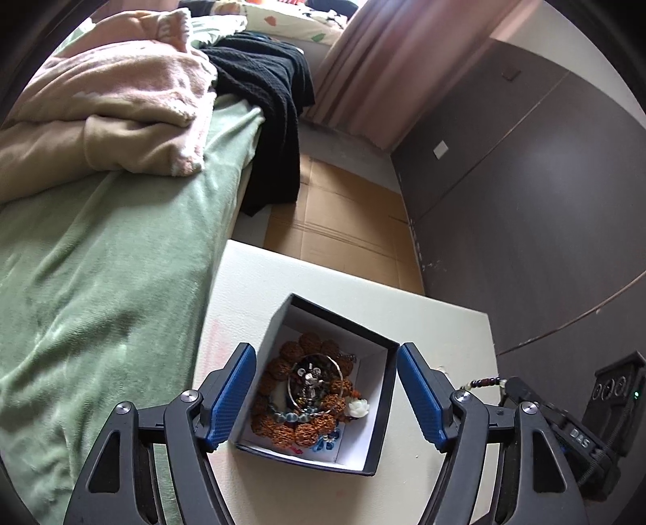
Query: The dark wall seen at (525,182) and the black jewelry box seen at (380,408): which one is nearer to the camera?
[a] the dark wall
[b] the black jewelry box
Result: [b]
Query: distance camera the white table seen at (323,291)
[a] 26.1 cm
[b] 11.7 cm
[c] 17.5 cm
[d] 38.9 cm
Result: [a]
Query: Estimate how far from the lens the black cloth seen at (275,101) is.
[a] 42.9 cm
[b] 66.8 cm
Result: [a]
Query: Ranking pixel (234,403) and pixel (465,206) by distance from the camera, which comes out farther?
[a] pixel (234,403)
[b] pixel (465,206)
Result: [b]
